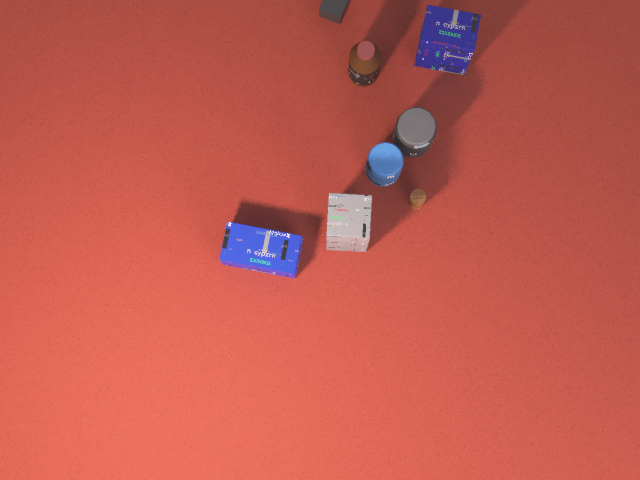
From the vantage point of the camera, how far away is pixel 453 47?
87.62 inches

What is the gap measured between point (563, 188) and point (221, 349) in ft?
2.222

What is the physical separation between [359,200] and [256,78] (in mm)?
370

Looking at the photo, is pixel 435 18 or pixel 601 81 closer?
pixel 435 18

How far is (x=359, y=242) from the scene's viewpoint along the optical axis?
2214 millimetres

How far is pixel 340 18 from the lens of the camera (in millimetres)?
2361

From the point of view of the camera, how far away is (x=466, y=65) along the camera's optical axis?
7.603 ft

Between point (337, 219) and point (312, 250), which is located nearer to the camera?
point (337, 219)

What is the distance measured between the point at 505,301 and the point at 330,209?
0.393m

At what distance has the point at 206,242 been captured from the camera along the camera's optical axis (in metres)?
2.346

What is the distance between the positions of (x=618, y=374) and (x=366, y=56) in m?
0.714

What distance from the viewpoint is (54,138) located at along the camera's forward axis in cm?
237.1

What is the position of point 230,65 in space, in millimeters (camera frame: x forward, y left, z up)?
(2388, 163, 318)

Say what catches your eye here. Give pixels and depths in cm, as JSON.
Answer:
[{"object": "box", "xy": [261, 249], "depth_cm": 226.4}]

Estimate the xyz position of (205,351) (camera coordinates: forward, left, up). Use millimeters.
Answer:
(2321, 203, -197)

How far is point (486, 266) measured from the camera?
2339 millimetres

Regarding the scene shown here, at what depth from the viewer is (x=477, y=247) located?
2.344 metres
